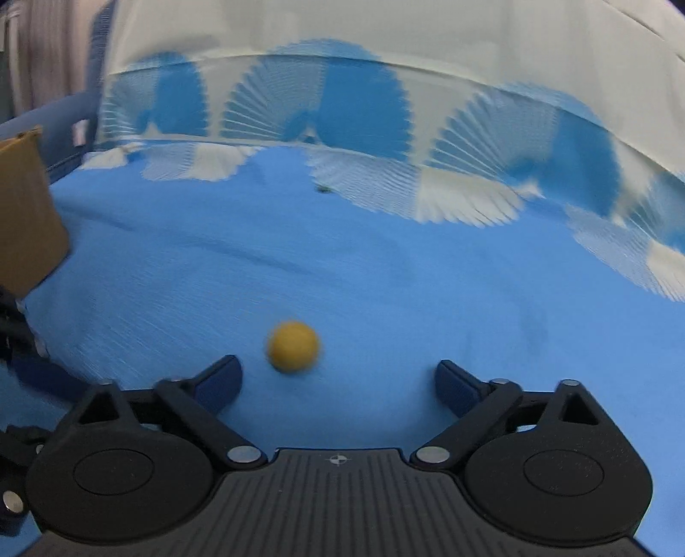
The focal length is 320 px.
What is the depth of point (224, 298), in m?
0.189
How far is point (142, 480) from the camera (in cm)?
4.3
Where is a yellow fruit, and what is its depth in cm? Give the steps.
Pixel: (293, 346)
Edge pixels: (267, 342), (320, 353)
Span in pixels = √((320 - 267)² + (353 - 342)²) = 54 px
Real span ≈ 2.6 cm
Depth = focal length × real span / span in pixels = 320 × 2.6 / 54 = 15.4 cm
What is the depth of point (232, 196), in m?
0.295
